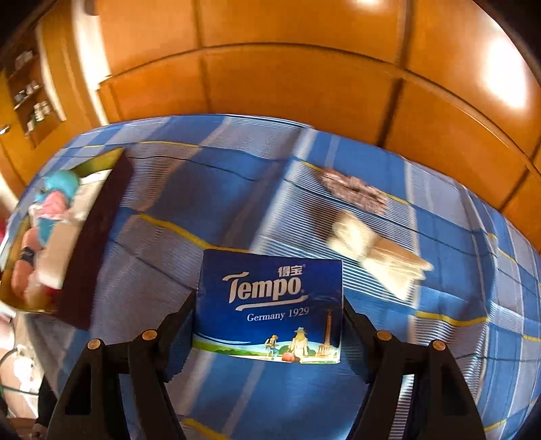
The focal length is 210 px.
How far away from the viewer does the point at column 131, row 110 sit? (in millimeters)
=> 459 mm
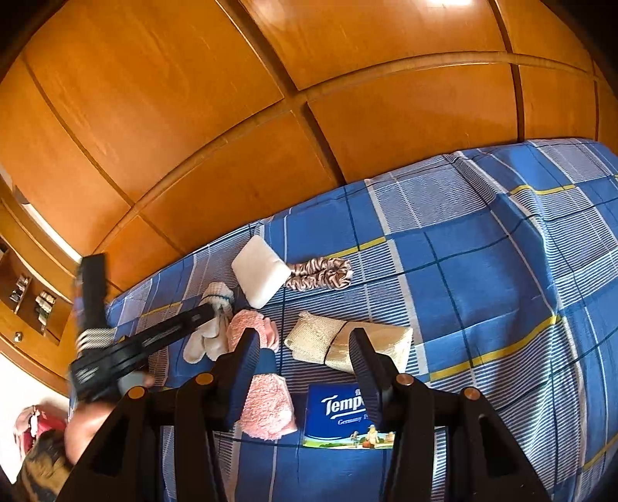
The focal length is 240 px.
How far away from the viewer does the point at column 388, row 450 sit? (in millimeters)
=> 131 mm
